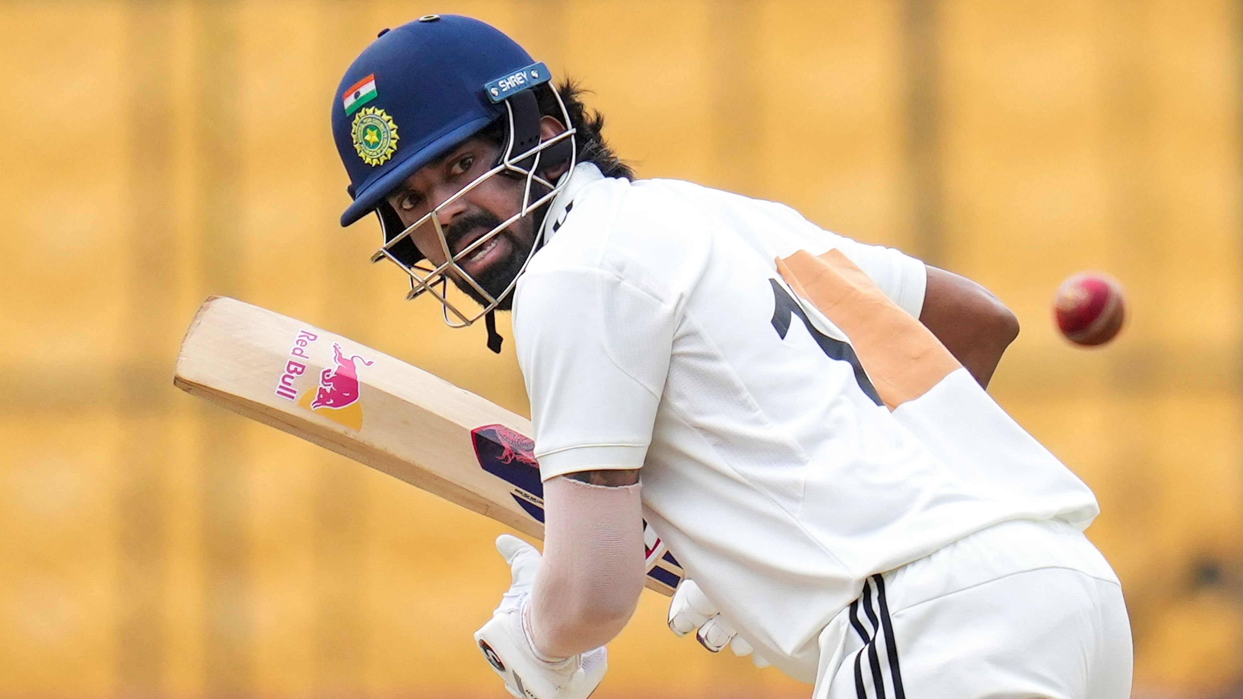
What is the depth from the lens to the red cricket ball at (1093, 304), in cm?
1638.1
